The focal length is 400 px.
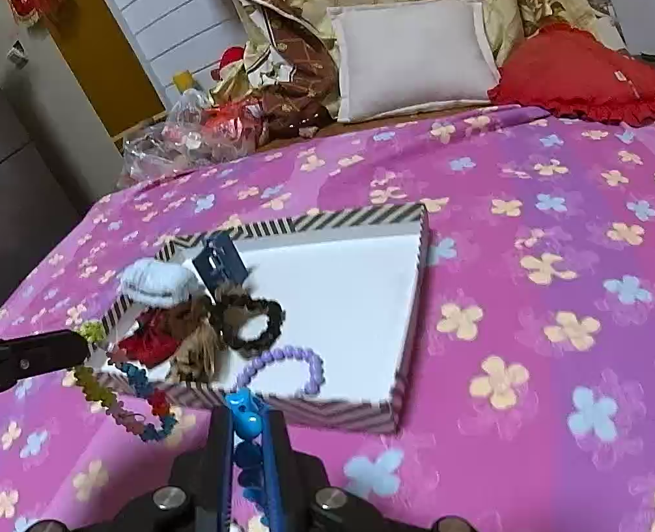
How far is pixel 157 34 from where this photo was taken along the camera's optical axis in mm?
1145

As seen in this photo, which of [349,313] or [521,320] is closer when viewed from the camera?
[521,320]

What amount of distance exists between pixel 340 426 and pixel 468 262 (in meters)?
0.189

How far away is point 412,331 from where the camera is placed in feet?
0.905

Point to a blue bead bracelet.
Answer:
(243, 422)

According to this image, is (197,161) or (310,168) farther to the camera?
(197,161)

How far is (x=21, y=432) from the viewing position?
0.322 m

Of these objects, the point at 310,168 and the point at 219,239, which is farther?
the point at 310,168

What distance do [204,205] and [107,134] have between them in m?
1.175

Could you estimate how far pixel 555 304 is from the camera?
0.273m

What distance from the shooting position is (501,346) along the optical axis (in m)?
0.261

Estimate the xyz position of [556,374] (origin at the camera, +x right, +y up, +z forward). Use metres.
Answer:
(0.156, -0.063, 0.226)

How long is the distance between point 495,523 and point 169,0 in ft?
4.878

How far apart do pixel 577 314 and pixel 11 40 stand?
216.0cm

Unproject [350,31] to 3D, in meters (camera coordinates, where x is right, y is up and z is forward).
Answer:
(0.094, 0.629, 0.942)

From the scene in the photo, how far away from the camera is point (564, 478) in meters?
0.171

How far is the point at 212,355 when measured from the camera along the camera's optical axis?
310 millimetres

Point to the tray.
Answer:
(411, 289)

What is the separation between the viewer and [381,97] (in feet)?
2.901
